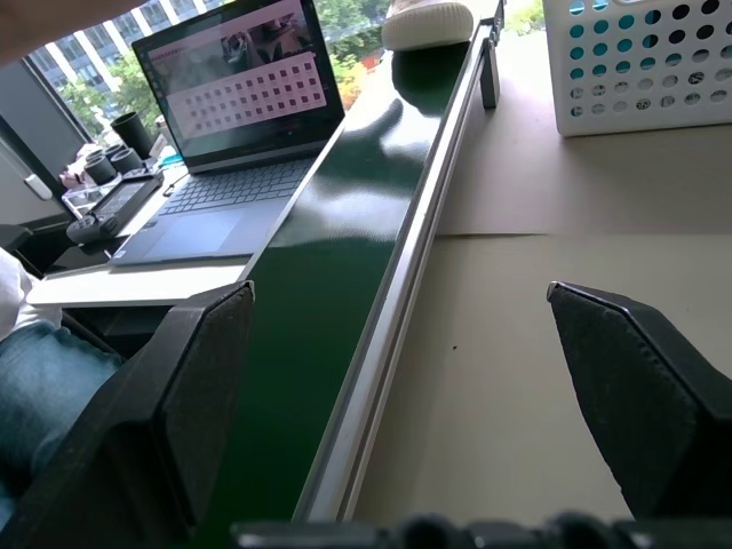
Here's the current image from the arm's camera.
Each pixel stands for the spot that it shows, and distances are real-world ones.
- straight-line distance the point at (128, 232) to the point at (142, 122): 51 cm.
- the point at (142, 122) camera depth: 108 cm.
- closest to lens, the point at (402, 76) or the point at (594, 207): The point at (594, 207).
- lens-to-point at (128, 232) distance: 70 cm.
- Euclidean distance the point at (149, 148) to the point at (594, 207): 108 cm.
